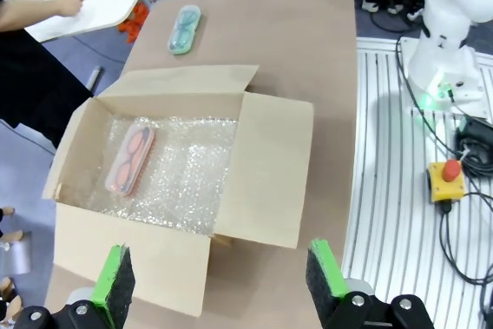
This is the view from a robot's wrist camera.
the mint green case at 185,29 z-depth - 77 centimetres
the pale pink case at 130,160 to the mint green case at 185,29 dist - 38 centimetres
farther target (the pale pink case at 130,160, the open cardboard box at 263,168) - The pale pink case
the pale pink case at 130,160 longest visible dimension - 16 centimetres
